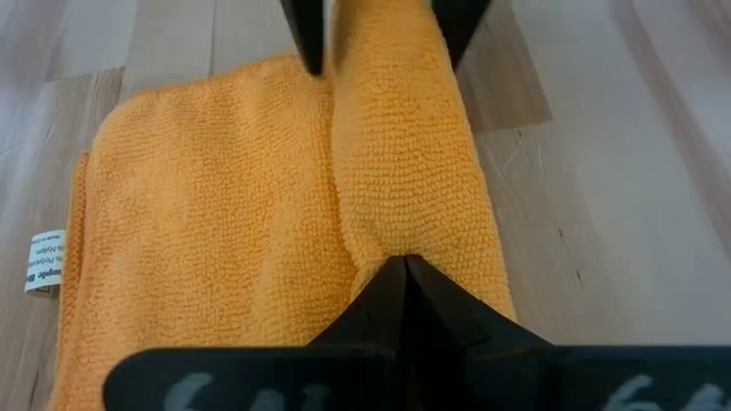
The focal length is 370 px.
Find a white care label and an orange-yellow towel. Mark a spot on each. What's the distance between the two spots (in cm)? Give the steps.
White care label: at (47, 243), depth ≈ 14.1 cm
Orange-yellow towel: at (267, 176), depth ≈ 14.0 cm
Offset in the image plane ≈ 8.9 cm
Depth offset = 14.1 - 14.0 = 0.1 cm
Straight-line distance = sqrt(offset in the image plane^2 + depth offset^2) = sqrt(8.9^2 + 0.1^2) = 8.9 cm
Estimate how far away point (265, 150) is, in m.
0.14
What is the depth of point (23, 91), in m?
0.17
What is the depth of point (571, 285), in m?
0.12
